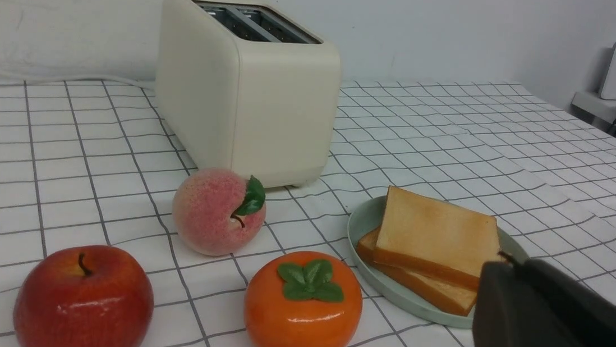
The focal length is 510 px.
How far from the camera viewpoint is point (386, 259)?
0.445 meters

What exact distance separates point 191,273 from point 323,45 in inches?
9.63

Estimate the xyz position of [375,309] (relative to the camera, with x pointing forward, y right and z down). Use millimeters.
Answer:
(426, 57, 114)

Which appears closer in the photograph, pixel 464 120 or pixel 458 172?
pixel 458 172

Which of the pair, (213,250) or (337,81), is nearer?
(213,250)

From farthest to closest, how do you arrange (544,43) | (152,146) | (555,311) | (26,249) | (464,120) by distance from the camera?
(544,43) → (464,120) → (152,146) → (26,249) → (555,311)

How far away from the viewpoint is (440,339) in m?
0.413

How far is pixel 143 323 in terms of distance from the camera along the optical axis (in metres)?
0.327

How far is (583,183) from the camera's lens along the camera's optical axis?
73.0 cm

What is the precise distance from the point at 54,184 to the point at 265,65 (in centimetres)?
24.0

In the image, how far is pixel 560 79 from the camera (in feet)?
3.871

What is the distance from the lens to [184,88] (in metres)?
0.541

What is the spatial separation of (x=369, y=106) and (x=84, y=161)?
46.5 cm

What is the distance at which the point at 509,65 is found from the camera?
108.8 cm

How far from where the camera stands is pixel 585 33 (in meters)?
1.127

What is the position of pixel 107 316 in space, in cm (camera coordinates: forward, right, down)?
(30.1, -11.7, 8.3)

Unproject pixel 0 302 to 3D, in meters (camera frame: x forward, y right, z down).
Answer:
(0.360, -0.214, 0.090)

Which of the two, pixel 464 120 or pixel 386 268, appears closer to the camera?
pixel 386 268

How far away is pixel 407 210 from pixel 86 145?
0.360 meters

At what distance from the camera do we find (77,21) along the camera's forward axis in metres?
0.696

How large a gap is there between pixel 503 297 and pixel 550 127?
0.944m

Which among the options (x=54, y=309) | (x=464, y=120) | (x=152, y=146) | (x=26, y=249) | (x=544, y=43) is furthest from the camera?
(x=544, y=43)

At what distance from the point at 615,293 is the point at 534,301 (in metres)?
0.490
